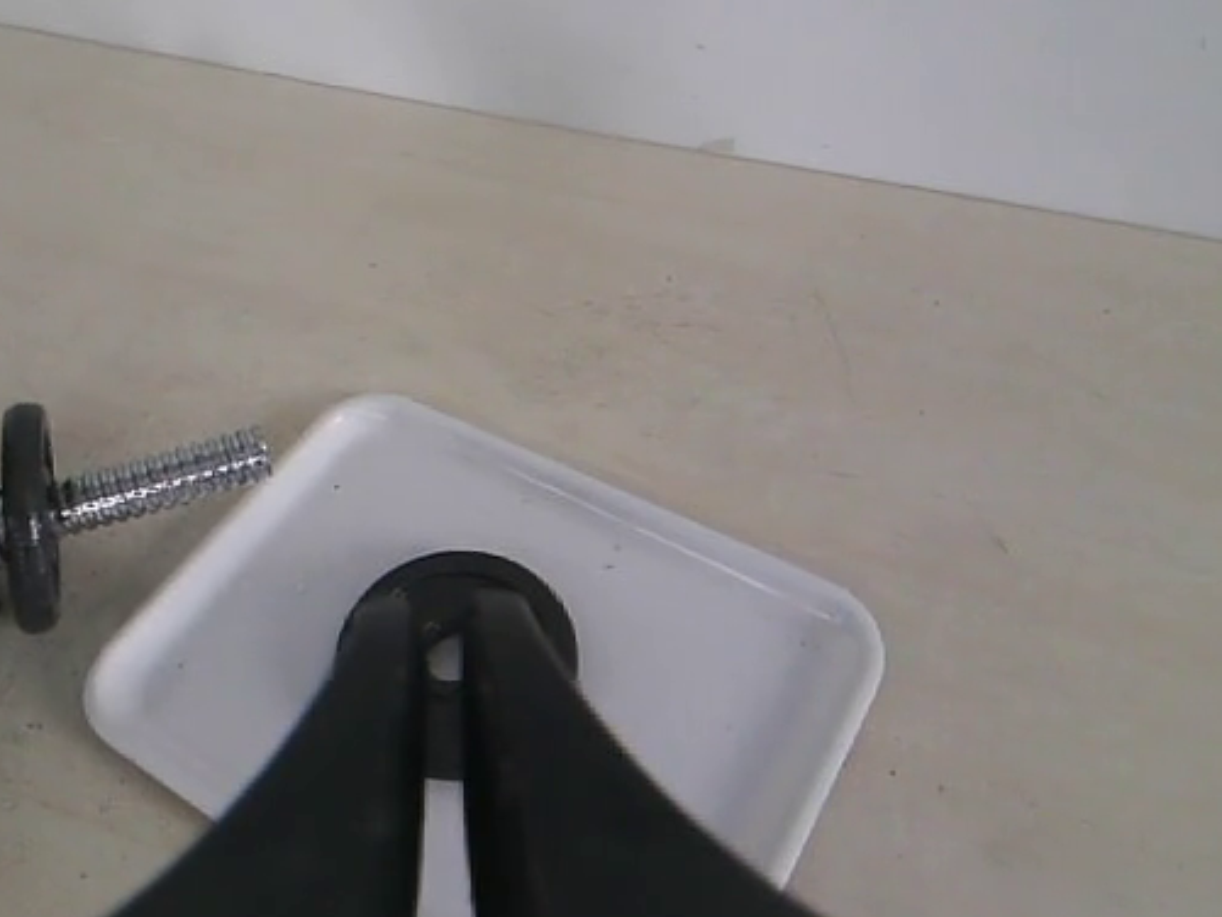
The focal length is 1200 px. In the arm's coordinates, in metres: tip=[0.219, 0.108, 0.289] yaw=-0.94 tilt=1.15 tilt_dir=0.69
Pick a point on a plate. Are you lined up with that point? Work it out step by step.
Plate: at (457, 569)
Where the gripper would land if it went straight down: below the image
Gap right in the image ≈ -0.028 m
Gap up in the image ≈ 0.221 m
Image right, in the arm's axes = (cos(yaw), sin(yaw)) = (cos(-0.94), sin(-0.94)) = (0.590, -0.808)
Image up, in the arm's axes = (-sin(yaw), cos(yaw)) = (0.808, 0.590)
Move = gap right × image right + gap up × image up = -0.028 × (0.590, -0.808) + 0.221 × (0.808, 0.590) = (0.162, 0.153) m
Goal = tip + move = (0.219, 0.108) + (0.162, 0.153) = (0.381, 0.261) m
Length of the move = √(0.162² + 0.153²) = 0.223 m
Lined up (within 0.02 m)? 0.223 ≥ 0.02, so no
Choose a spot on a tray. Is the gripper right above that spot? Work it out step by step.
Tray: at (708, 664)
Where the gripper would land if it went straight down: below the image
Gap right in the image ≈ 0.067 m
Gap up in the image ≈ 0.179 m
Image right, in the arm's axes = (cos(yaw), sin(yaw)) = (cos(-0.94), sin(-0.94)) = (0.590, -0.808)
Image up, in the arm's axes = (-sin(yaw), cos(yaw)) = (0.808, 0.590)
Move = gap right × image right + gap up × image up = 0.067 × (0.590, -0.808) + 0.179 × (0.808, 0.590) = (0.184, 0.051) m
Goal = tip + move = (0.219, 0.108) + (0.184, 0.051) = (0.403, 0.159) m
Length of the move = √(0.184² + 0.051²) = 0.191 m
Lined up (within 0.02 m)? 0.191 ≥ 0.02, so no
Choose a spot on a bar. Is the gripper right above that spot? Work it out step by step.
Bar: at (159, 481)
Where the gripper would land if it went straight down: below the image
Gap right in the image ≈ -0.147 m
Gap up in the image ≈ 0.252 m
Image right, in the arm's axes = (cos(yaw), sin(yaw)) = (cos(-0.94), sin(-0.94)) = (0.590, -0.808)
Image up, in the arm's axes = (-sin(yaw), cos(yaw)) = (0.808, 0.590)
Move = gap right × image right + gap up × image up = -0.147 × (0.590, -0.808) + 0.252 × (0.808, 0.590) = (0.117, 0.267) m
Goal = tip + move = (0.219, 0.108) + (0.117, 0.267) = (0.336, 0.375) m
Length of the move = √(0.117² + 0.267²) = 0.292 m
Lined up (within 0.02 m)? 0.292 ≥ 0.02, so no
